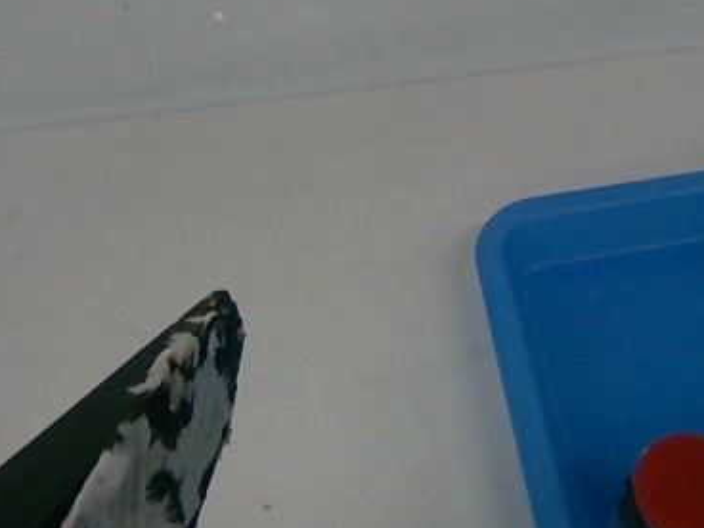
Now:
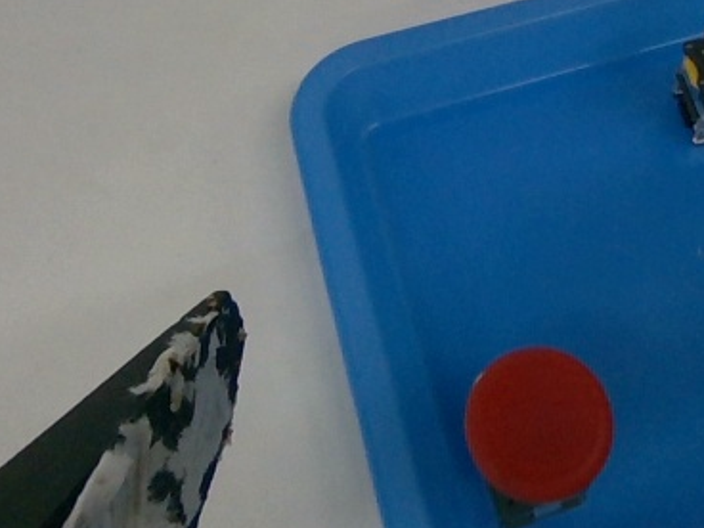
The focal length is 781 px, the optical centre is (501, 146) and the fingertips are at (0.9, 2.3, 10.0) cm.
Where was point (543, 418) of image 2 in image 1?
[697, 487]
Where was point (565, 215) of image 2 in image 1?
[696, 356]
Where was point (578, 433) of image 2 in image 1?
out of view
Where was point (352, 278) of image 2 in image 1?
[526, 381]
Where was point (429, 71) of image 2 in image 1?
[585, 227]
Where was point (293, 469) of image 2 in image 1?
out of view
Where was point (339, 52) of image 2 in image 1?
[515, 204]
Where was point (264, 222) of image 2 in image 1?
[442, 337]
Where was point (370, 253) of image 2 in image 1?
[536, 366]
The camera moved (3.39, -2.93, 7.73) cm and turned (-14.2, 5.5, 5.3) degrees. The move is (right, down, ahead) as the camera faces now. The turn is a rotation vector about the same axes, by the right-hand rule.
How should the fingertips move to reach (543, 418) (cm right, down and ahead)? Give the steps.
In image 1: (697, 487)
Lens distortion: small
Corrected for the turn = (697, 487) rotated by (14.2, -5.5, -5.3) degrees = (628, 257)
Disparity in y = 257 - 418 = -161 px
Pixels from centre = 257 - 146 = 111 px
Depth = (focal length × move down - pixels from centre × move ahead) / disparity = (781 × (-2.93) - 111 × 7.73) / (-161) = (-2288.33 - 858.03) / (-161) = -3146.36 / (-161) = 19.5 cm
Right of the camera = (x - centre x) × depth / focal length = (543 - 501) × 19.5 / 781 = 1.0 cm
Down from the camera = (y - centre y) × depth / focal length = (418 - 146) × 19.5 / 781 = 6.8 cm
Offset = (right, down, depth) - fingertips = (1.0, 6.8, 19.5) - (0.9, 2.3, 10.0) = (0.1, 4.5, 9.5) cm
Between the fingers? no
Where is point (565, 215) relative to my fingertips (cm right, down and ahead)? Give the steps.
In image 1: (696, 356)
Lens distortion: small
Corrected for the turn = (696, 356) rotated by (14.2, -5.5, -5.3) degrees = (622, 141)
Disparity in y = 141 - 215 = -74 px
Pixels from centre = 141 - 146 = -5 px
Depth = (focal length × move down - pixels from centre × move ahead) / disparity = (781 × (-2.93) - (-5) × 7.73) / (-74) = (-2288.33 - (-38.65)) / (-74) = -2249.68 / (-74) = 30.4 cm
Right of the camera = (x - centre x) × depth / focal length = (565 - 501) × 30.4 / 781 = 2.5 cm
Down from the camera = (y - centre y) × depth / focal length = (215 - 146) × 30.4 / 781 = 2.7 cm
Offset = (right, down, depth) - fingertips = (2.5, 2.7, 30.4) - (0.9, 2.3, 10.0) = (1.6, 0.4, 20.4) cm
Between the fingers? no
